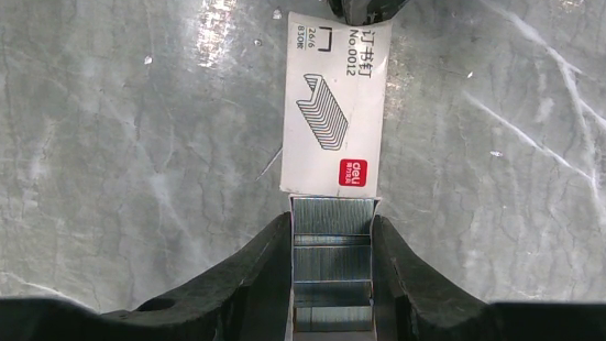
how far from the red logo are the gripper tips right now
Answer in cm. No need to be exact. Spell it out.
Two centimetres.
